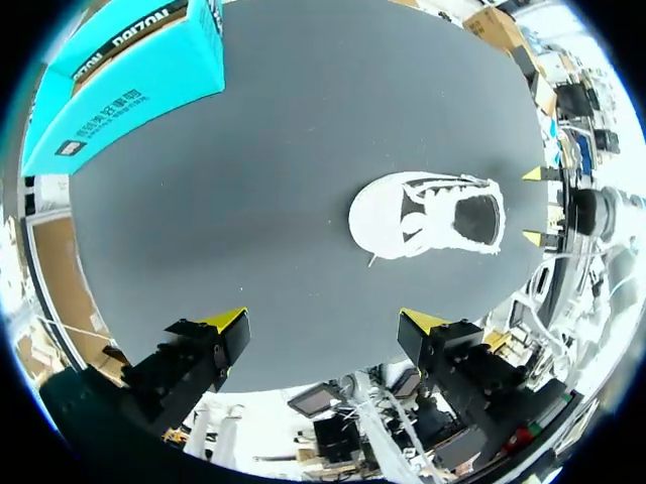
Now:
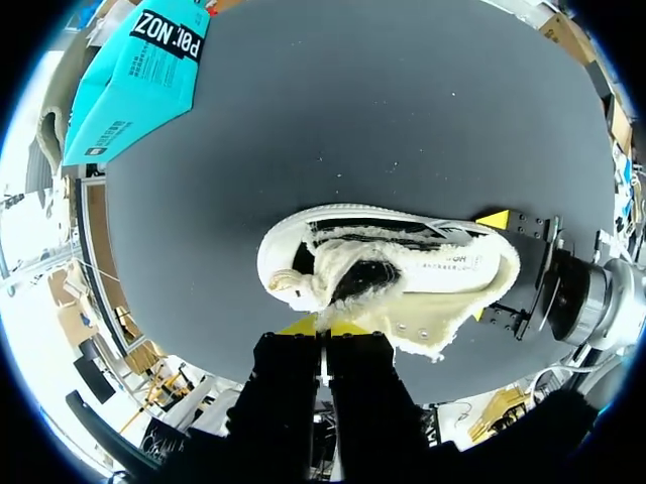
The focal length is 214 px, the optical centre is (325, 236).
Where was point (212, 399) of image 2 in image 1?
[215, 434]
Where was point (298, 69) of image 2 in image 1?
[344, 68]
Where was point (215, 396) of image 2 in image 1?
[216, 431]
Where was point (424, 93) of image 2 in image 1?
[430, 97]
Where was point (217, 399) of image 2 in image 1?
[220, 433]
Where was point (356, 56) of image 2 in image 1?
[386, 66]
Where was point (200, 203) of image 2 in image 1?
[252, 187]
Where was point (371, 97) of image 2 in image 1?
[402, 98]
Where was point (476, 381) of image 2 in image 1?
[486, 299]
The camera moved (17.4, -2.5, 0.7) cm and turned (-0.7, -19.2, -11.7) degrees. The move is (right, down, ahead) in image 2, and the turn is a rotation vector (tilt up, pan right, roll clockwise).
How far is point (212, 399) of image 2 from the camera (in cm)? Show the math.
In image 1: (215, 434)
Lens distortion: too large to triangulate
Estimated depth ≈ 133.5 cm
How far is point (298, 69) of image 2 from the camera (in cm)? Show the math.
In image 1: (344, 68)
Lens distortion: too large to triangulate
Estimated depth ≈ 18.6 cm
